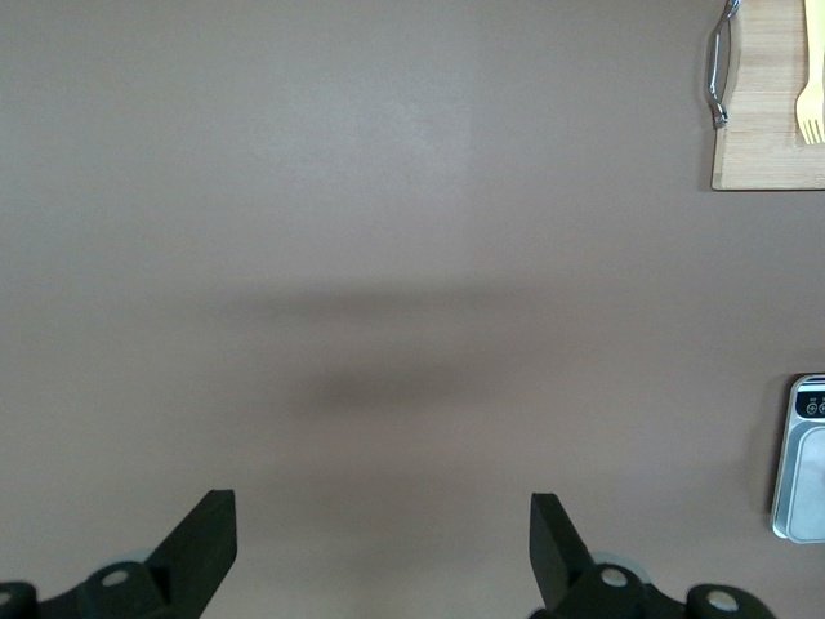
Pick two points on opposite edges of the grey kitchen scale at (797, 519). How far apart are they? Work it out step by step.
Real size ≈ 19.2 cm
Opposite edges: (798, 379), (798, 542)
Apparent size = 542 - 379 = 163 px
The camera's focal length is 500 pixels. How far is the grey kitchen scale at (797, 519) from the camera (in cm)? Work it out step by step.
Distance from the camera = focal length * real size / apparent size = 500 * 19.2 / 163 = 58.9 cm
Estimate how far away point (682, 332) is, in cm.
54.1
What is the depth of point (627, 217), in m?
0.510
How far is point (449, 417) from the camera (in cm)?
54.4
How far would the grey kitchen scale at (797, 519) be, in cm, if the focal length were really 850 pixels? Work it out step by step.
Distance from the camera = focal length * real size / apparent size = 850 * 19.2 / 163 = 100.1 cm
